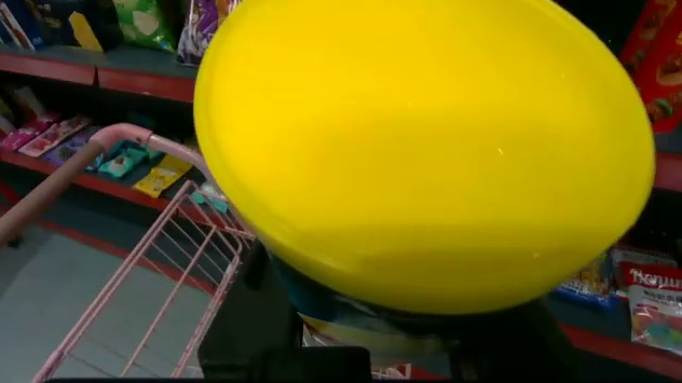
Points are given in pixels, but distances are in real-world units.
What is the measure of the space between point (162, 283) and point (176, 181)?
28.57 inches

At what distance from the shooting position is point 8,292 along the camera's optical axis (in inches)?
61.59

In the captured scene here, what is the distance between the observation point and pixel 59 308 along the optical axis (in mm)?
1504

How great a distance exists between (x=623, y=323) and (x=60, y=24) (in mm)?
1361

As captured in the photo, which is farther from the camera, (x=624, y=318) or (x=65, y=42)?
(x=65, y=42)

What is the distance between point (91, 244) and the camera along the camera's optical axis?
1691 mm

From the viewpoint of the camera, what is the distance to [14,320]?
1475 millimetres

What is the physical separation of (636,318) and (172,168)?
1.204m

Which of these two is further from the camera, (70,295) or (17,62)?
(70,295)

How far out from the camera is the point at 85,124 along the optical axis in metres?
1.416

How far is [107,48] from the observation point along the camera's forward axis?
800 millimetres

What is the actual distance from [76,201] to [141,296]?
2.290ft

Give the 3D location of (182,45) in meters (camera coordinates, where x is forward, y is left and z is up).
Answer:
(0.653, 0.295, 0.272)

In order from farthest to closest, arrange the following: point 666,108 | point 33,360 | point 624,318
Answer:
point 33,360 → point 624,318 → point 666,108

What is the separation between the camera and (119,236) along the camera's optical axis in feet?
5.359

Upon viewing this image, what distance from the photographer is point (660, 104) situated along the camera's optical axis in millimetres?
410

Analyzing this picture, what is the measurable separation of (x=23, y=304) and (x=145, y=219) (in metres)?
0.610

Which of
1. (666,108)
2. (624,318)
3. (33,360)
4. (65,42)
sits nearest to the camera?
(666,108)

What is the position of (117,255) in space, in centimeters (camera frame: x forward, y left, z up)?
(161.9, 104.5, -29.8)

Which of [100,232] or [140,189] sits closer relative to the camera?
[140,189]

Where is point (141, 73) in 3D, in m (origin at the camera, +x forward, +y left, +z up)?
(0.697, 0.397, 0.235)

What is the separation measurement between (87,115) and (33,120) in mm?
321

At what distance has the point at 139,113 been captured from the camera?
1.303 meters
